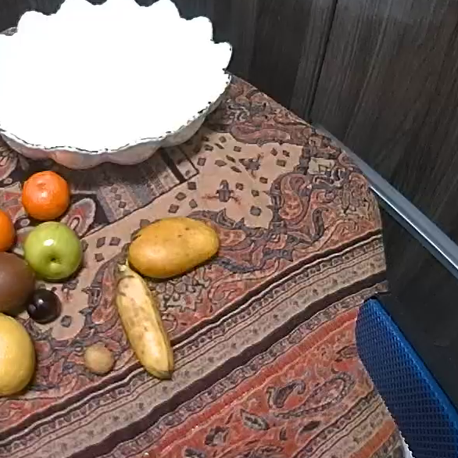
**Is the pixel column number of the yellow lemon lower than that of the image's centre column?**
yes

**Reading across the image the way English is read, which one comes later, the yellow lemon or the small brown fruit at (97, 358)?**
the small brown fruit

**To centre the white scalloped bowl at (101, 89) in a zoomed-in view, which direction should the image itself be dragged, left or right?**
right

**Approaching the mango to sweep it apart from the small brown fruit at (97, 358): come at it from the left or right, in camera terms?**
left

